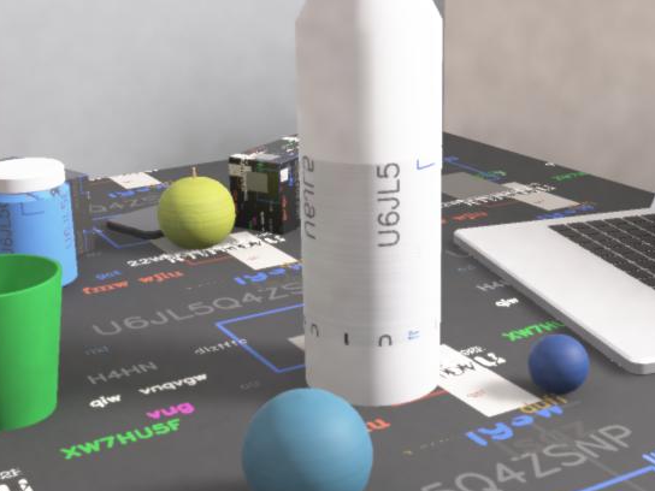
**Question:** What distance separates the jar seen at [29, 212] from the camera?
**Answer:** Somewhere near 857mm.

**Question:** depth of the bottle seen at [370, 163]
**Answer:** Its depth is about 636mm.

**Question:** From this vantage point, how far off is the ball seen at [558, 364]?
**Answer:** Estimated at 674mm.

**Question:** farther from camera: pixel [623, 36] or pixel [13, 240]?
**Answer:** It's pixel [623, 36].

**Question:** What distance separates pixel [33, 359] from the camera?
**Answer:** It's about 654mm away.

